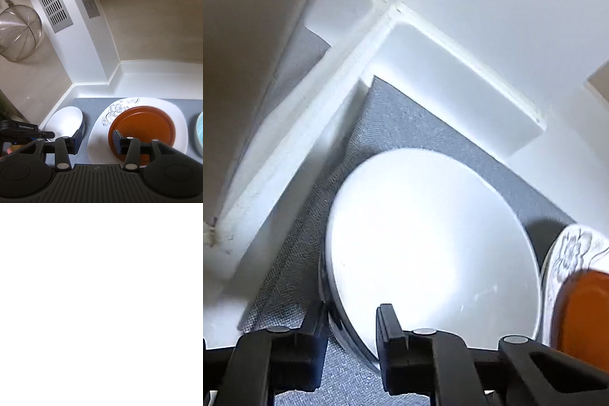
Measured from the camera, point 563,290 is 27.8 centimetres away.
Weighing point 444,48 against the round white ceramic bowl at 428,248 for camera distance, the nearer is the round white ceramic bowl at 428,248.
Relative to point 233,260, point 572,211 is further back by 24.4 centimetres.
From the lens, point 386,142 is about 25.4 centimetres away.
Of point 410,112 and point 440,349, the shallower in depth is point 440,349.
A string stretched from the round white ceramic bowl at 428,248 to point 563,290 would measure 14.1 centimetres.
